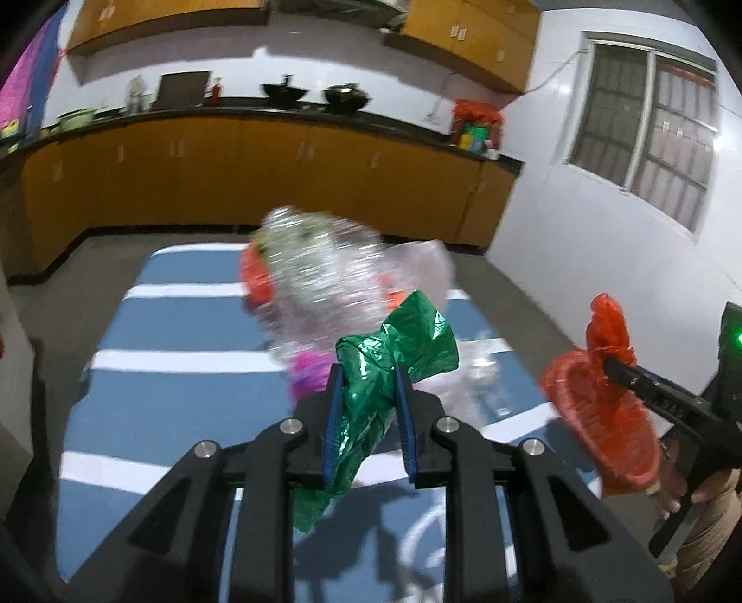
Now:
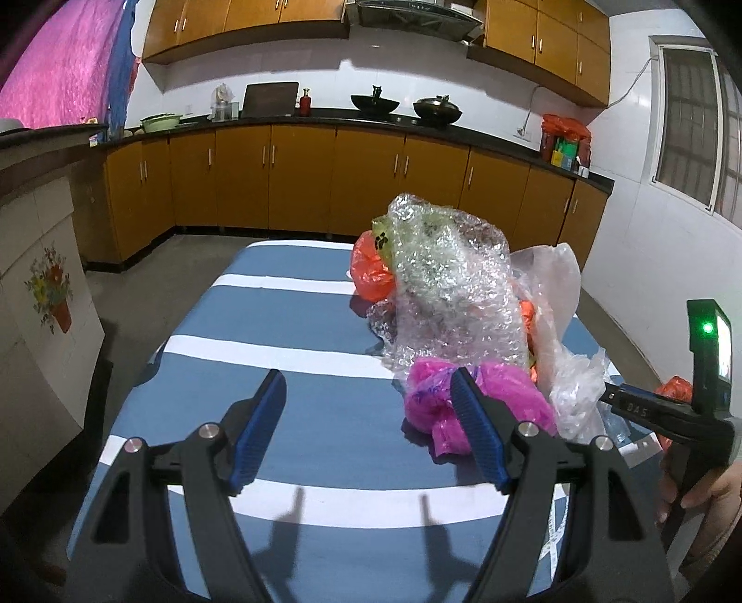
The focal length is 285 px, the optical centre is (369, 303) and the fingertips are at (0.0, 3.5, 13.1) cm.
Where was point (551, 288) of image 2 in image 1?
[420, 281]
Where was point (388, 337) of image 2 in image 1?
[275, 334]
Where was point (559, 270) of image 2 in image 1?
[426, 265]
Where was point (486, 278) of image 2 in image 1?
[356, 278]
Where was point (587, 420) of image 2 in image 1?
[455, 399]
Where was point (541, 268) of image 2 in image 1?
[413, 263]
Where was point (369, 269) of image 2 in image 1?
[255, 274]
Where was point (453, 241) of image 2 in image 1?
[326, 245]
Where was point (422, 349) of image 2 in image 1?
[303, 343]
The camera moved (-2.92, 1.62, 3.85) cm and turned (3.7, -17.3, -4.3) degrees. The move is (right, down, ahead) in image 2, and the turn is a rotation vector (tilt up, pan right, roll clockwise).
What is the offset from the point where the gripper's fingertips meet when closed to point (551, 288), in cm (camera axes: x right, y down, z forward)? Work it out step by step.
Match in image 1: (420, 281)
Lens distortion: too large to triangulate
Estimated depth ~ 22.1 cm
Right of the camera ~ 16.5 cm
Down from the camera ~ -1.3 cm
Offset = (right, down, depth) - fingertips = (16.5, -1.3, 22.1) - (0.0, 3.5, 13.1) = (16.5, -4.8, 9.0) cm
If I closed now, would that point be between the fingertips? no
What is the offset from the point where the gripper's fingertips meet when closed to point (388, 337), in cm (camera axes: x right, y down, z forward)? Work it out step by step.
Match in image 1: (275, 334)
Lens distortion: too large to triangulate
Estimated depth ~ 25.7 cm
Right of the camera = (x - centre x) * depth / focal length = (388 - 369) * 25.7 / 285 = 1.7 cm
Down from the camera = (y - centre y) * depth / focal length = (337 - 303) * 25.7 / 285 = 3.1 cm
Offset = (right, down, depth) - fingertips = (1.7, 3.1, 25.7) - (0.0, 3.5, 13.1) = (1.7, -0.4, 12.6) cm
If I closed now, would that point be between the fingertips? no
